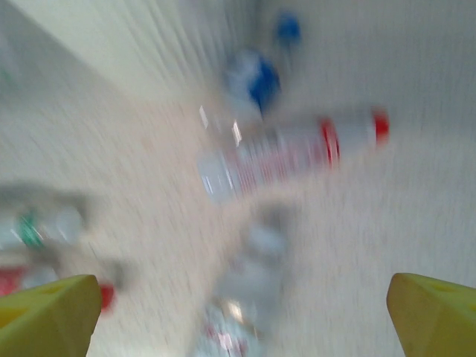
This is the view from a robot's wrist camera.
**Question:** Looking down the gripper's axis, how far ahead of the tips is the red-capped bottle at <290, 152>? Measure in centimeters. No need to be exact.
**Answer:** I'd say 20 cm.

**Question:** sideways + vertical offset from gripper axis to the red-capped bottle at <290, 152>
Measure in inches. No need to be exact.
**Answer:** Move the gripper 2 in to the right and 1 in down.

